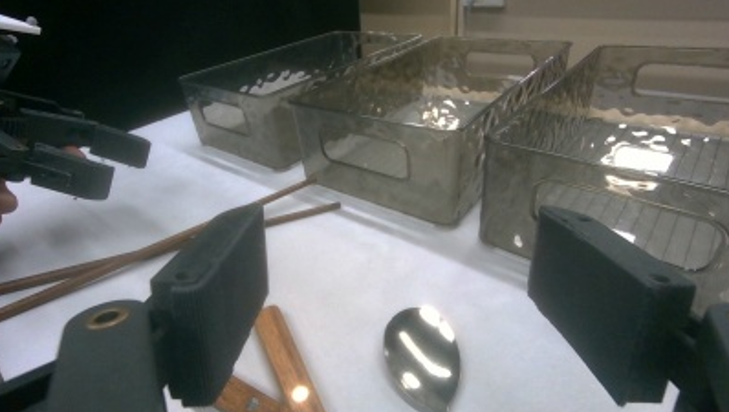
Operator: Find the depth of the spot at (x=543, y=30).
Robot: 47.0 inches
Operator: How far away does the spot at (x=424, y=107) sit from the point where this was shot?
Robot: 19.5 inches
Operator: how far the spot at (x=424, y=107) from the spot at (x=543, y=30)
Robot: 36.8 inches
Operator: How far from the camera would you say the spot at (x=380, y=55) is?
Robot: 17.1 inches
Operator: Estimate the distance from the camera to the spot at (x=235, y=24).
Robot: 27.0 inches
